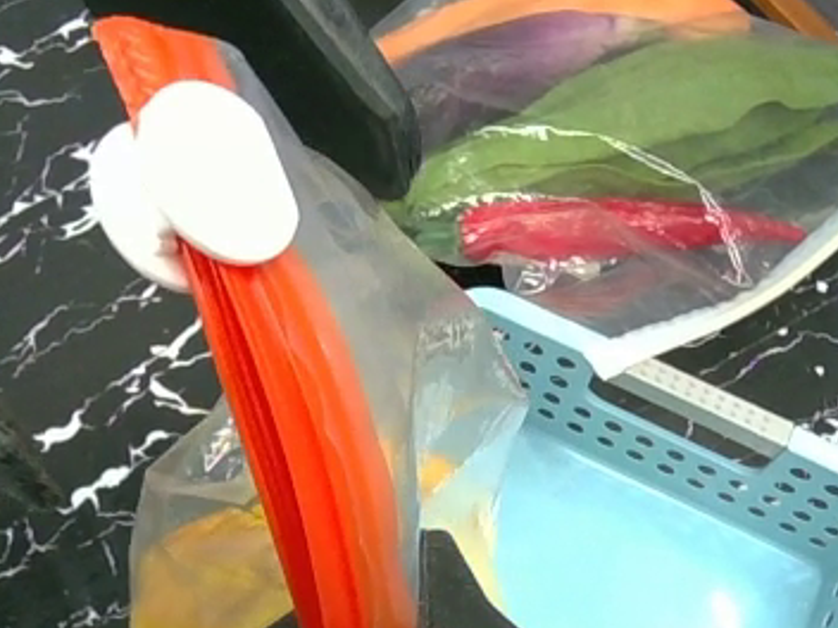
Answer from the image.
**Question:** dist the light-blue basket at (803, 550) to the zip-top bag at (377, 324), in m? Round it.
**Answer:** roughly 0.37 m

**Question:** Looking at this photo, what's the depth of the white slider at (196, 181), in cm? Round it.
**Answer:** roughly 8 cm

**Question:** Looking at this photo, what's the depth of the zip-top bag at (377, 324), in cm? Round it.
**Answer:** roughly 10 cm

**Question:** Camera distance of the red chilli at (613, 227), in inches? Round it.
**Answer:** roughly 17 in

